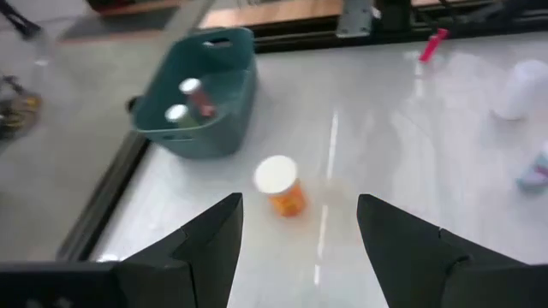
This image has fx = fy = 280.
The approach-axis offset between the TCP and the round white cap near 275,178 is 6.1 in.
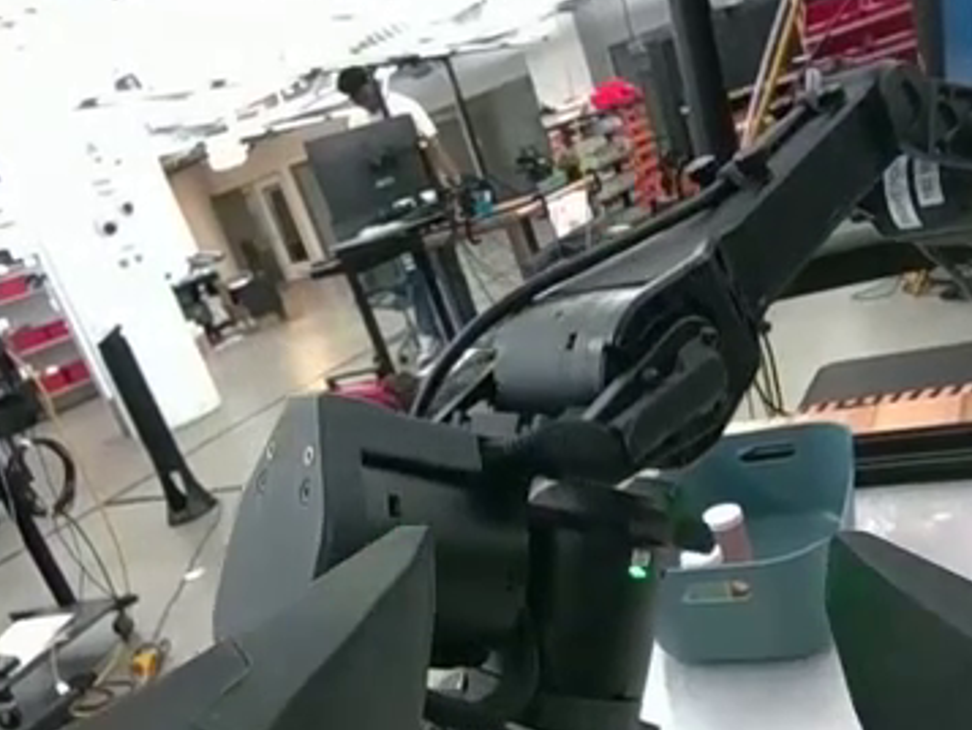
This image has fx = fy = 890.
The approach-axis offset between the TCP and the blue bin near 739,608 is 14.3 in.
